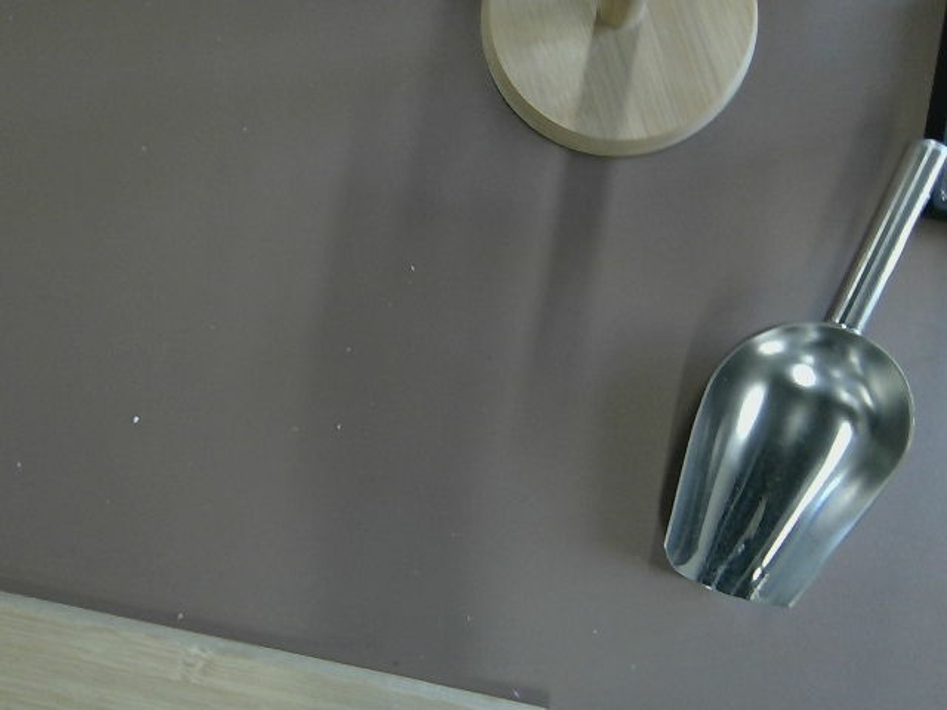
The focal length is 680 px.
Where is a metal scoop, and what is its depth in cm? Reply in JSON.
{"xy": [783, 459], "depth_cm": 34.1}
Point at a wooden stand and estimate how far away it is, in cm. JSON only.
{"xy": [617, 67], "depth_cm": 37.3}
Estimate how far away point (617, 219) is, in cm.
37.7
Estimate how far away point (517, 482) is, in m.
0.370
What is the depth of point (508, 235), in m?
0.380
